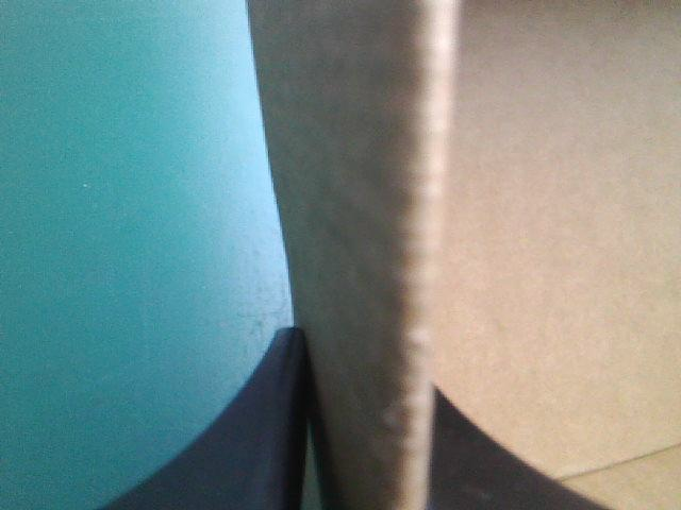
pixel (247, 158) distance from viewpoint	0.399 m
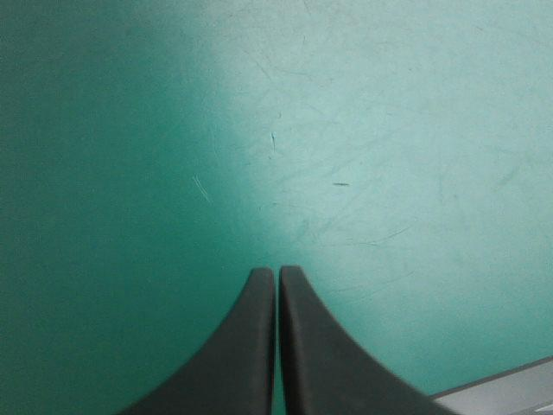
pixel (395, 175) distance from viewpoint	0.262 m
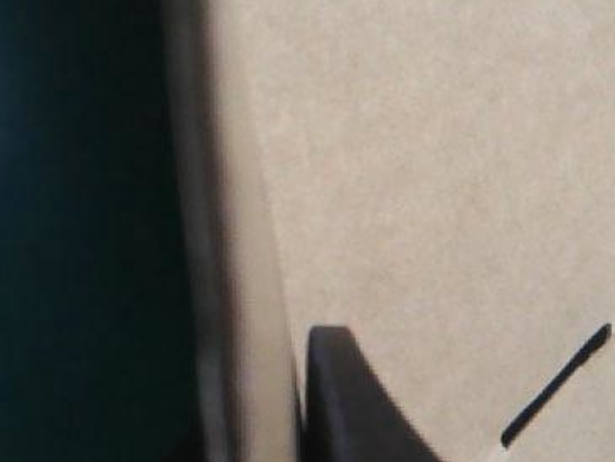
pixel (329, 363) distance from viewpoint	0.105 m
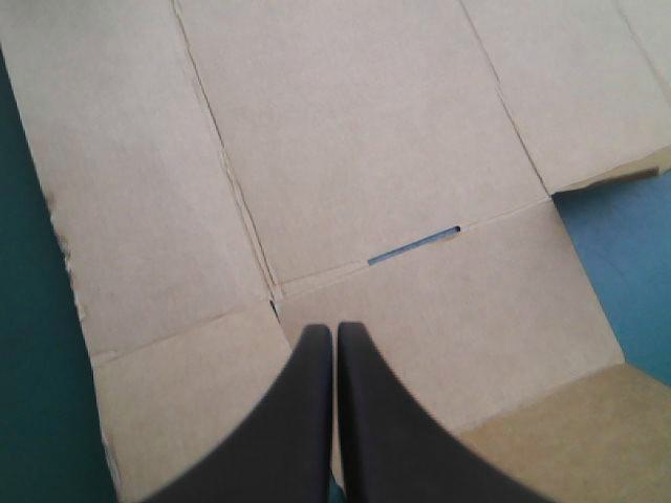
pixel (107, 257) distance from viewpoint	0.296 m
